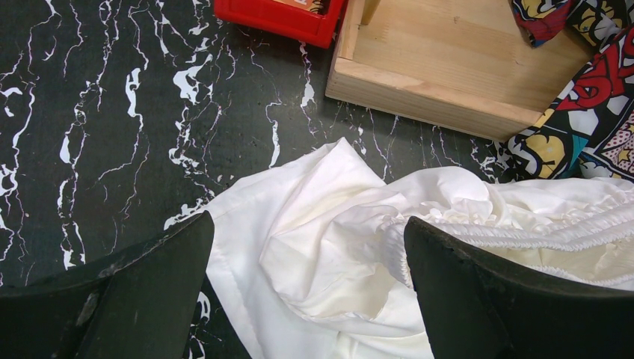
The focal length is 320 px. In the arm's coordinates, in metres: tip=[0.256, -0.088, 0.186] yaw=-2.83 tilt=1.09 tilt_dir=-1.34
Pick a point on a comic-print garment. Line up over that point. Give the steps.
Comic-print garment: pixel (577, 141)
Where the gripper would land: (286, 234)
Gap right in the image ≈ 0.284 m
Gap up in the image ≈ 0.090 m
Image right, in the arm's axes = (cos(yaw), sin(yaw)) = (cos(-2.83), sin(-2.83)) = (-0.952, -0.307)
Image up, in the arm's axes = (-sin(yaw), cos(yaw)) = (0.307, -0.952)
Move = gap right · image right + gap up · image up = 0.284 · (-0.952, -0.307) + 0.090 · (0.307, -0.952) = (-0.243, -0.173) m
Target = tip + move = (0.256, -0.088) + (-0.243, -0.173) = (0.013, -0.261) m
Length of the move = √((-0.243)² + (-0.173)²) = 0.298 m
Lined up before moving (within 0.02 m)? 0.298 ≥ 0.02, so no
